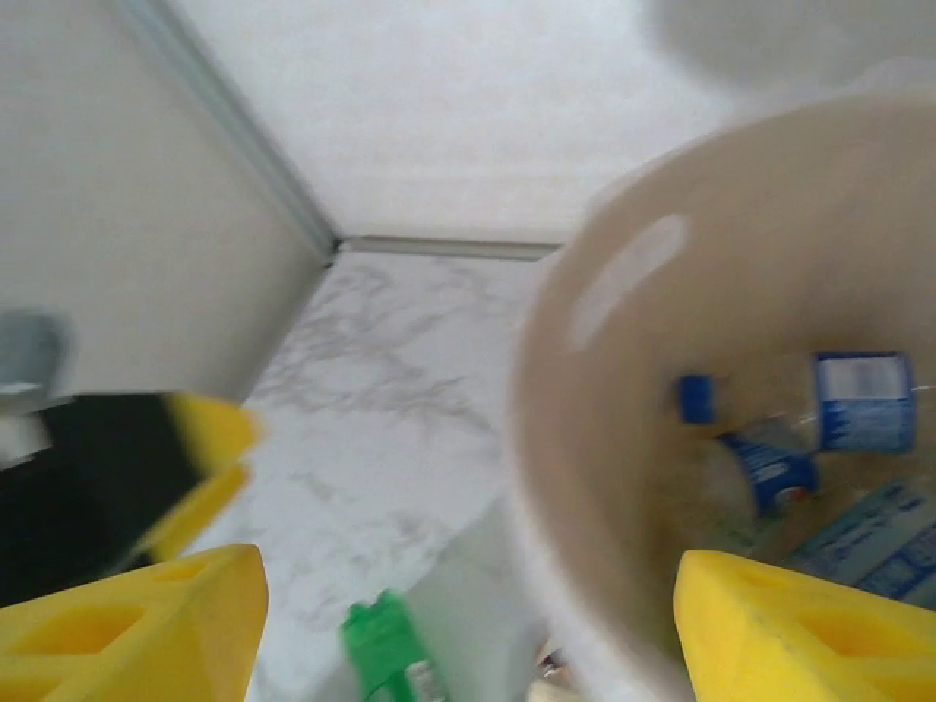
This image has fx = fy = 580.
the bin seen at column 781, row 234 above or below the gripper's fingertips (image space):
Above.
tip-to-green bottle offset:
Left by 2.1 inches / down by 12.2 inches / forward by 8.3 inches.
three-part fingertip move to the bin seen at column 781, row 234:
Right by 6.2 inches / up by 0.2 inches / forward by 8.8 inches.
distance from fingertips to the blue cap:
11.2 inches.
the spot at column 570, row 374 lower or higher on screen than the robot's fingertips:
Higher.
